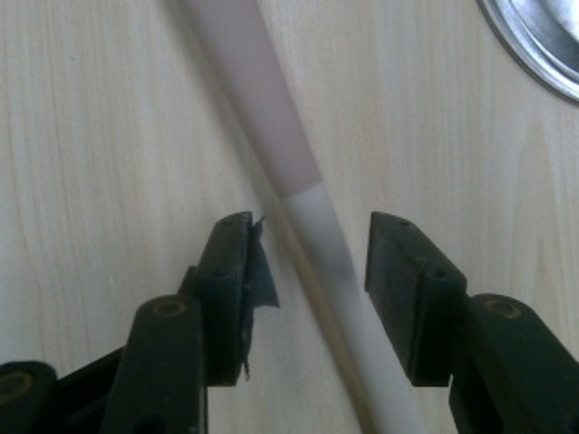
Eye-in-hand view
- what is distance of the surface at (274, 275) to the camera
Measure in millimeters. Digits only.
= 126
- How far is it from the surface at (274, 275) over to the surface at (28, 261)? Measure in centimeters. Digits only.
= 7.6
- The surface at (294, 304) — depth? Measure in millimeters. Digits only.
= 133
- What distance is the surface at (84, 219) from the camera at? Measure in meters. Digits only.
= 0.120
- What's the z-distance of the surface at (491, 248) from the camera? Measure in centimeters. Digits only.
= 16.1
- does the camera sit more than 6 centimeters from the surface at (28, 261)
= Yes.
